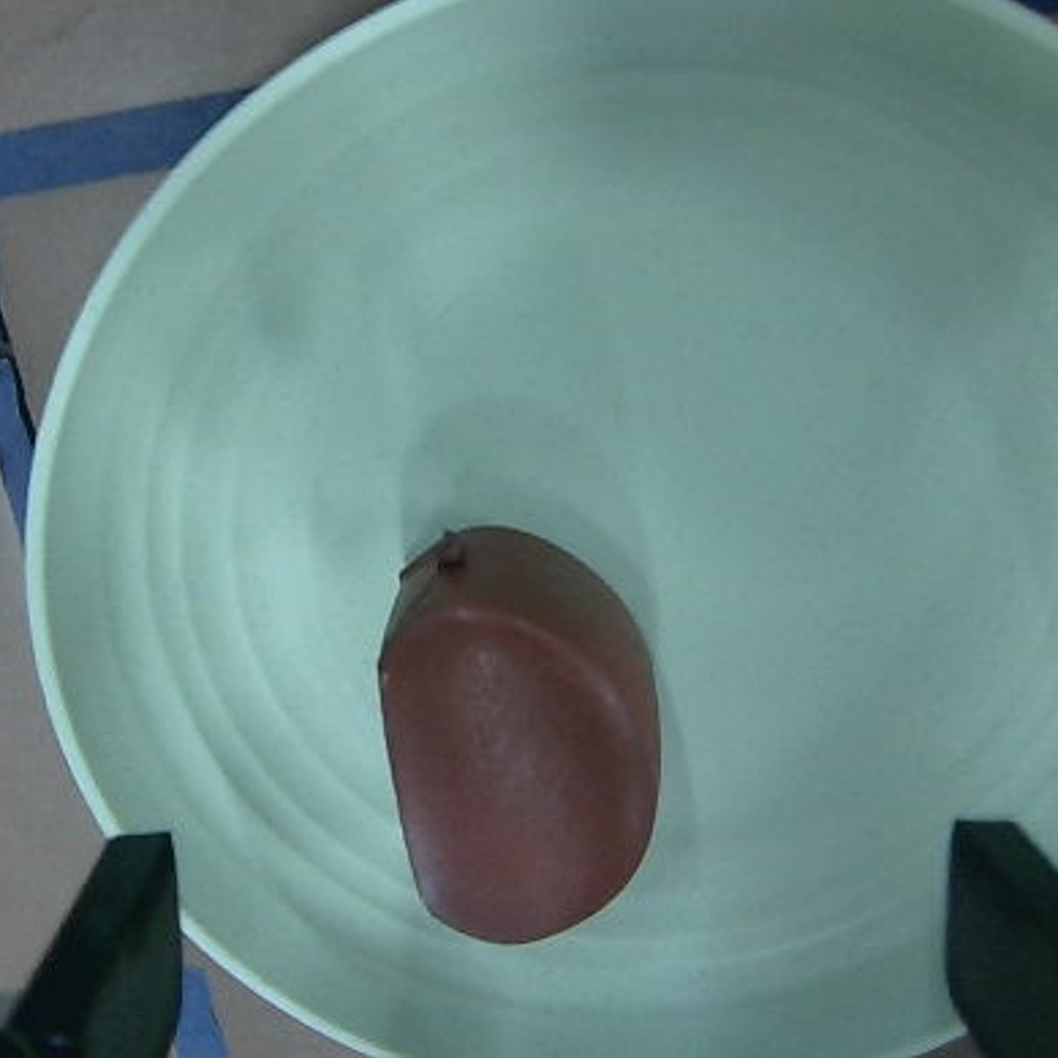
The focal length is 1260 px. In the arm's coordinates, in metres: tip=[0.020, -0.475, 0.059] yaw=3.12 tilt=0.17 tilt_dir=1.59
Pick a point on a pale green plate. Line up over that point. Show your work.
Pale green plate: at (749, 267)
Going straight down, the gripper lands at: (542, 769)
Error right in the picture ≈ 0.035 m
Error up in the picture ≈ 0.065 m
Picture right, in the arm's axes = (cos(yaw), sin(yaw)) = (cos(3.12), sin(3.12)) = (-1.000, 0.022)
Picture up, in the arm's axes = (-sin(yaw), cos(yaw)) = (-0.022, -1.000)
Move = error right × picture right + error up × picture up = 0.035 × (-1.000, 0.022) + 0.065 × (-0.022, -1.000) = (-0.036, -0.064) m
Target = tip + move = (0.020, -0.475) + (-0.036, -0.064) = (-0.016, -0.539) m
Length of the move = √((-0.036)² + (-0.064)²) = 0.073 m
Lined up before the move (within 0.02 m)? 0.073 ≥ 0.02, so no
